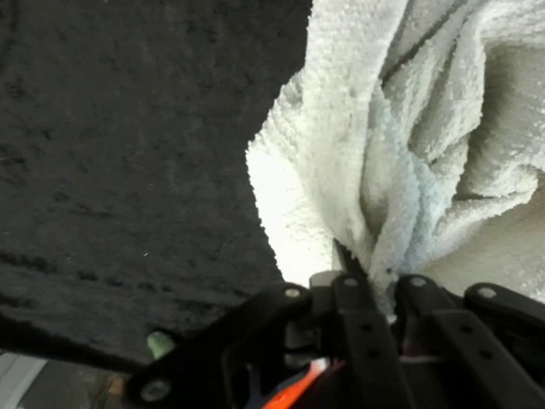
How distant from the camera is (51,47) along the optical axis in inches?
9.49

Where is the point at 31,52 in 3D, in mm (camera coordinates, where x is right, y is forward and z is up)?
(-139, 245, 88)

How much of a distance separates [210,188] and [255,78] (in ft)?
0.28

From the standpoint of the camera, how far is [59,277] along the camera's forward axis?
367mm

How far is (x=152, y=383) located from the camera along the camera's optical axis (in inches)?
3.37

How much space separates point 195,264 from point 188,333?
0.305 ft

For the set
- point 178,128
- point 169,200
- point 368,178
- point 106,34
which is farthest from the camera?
point 169,200

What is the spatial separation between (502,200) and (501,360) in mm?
97

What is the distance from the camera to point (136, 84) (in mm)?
245

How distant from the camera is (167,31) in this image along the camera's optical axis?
0.22m

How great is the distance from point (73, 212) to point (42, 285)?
0.352 ft

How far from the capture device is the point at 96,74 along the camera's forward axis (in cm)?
24.6

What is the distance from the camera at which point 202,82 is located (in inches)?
9.33

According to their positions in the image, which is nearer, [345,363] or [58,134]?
[345,363]

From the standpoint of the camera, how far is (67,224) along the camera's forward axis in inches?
12.81

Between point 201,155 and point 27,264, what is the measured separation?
0.21m

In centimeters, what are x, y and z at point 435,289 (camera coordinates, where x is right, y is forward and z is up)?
(4.9, 12.2, -2.5)

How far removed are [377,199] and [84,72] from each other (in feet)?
0.64

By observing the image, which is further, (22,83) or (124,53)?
(22,83)

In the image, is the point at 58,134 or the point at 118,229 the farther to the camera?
the point at 118,229

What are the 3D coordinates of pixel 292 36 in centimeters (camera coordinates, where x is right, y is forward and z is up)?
(1.0, 21.3, 8.6)

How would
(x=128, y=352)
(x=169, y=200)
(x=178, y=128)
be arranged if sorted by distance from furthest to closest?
(x=128, y=352), (x=169, y=200), (x=178, y=128)

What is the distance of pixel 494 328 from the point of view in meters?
0.11
